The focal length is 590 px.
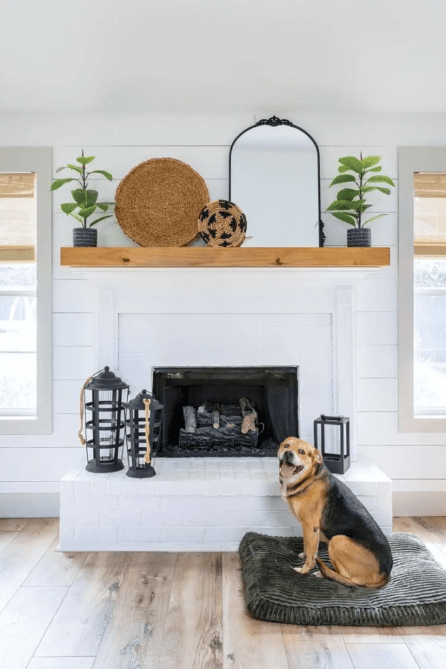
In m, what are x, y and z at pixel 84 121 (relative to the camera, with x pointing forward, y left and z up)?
(3.53, 0.82, 1.26)

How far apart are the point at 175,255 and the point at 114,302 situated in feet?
1.73

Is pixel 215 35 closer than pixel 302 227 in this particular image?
Yes

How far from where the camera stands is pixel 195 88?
321cm

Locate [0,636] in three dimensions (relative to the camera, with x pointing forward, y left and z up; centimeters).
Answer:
(221, 83, -112)

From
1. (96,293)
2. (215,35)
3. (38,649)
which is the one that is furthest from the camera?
(96,293)

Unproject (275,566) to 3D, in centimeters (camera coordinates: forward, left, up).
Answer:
(264, -23, -103)

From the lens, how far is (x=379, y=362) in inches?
141

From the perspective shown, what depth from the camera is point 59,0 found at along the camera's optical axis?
2354mm

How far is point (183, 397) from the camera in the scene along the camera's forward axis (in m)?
3.53

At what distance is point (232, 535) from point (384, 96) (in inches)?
98.7

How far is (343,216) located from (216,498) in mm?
1664

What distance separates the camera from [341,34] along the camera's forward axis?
2650mm

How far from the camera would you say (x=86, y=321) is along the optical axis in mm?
3555

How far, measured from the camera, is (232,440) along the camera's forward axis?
11.5 feet

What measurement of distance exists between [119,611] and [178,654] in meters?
0.40

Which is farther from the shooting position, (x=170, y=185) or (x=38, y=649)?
(x=170, y=185)

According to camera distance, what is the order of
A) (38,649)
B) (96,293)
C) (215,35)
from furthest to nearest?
1. (96,293)
2. (215,35)
3. (38,649)

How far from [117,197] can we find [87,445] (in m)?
1.41

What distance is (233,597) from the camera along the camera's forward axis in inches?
98.7

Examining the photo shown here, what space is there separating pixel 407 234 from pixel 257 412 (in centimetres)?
139

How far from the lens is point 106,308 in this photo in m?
3.41

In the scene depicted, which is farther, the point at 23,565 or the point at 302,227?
the point at 302,227
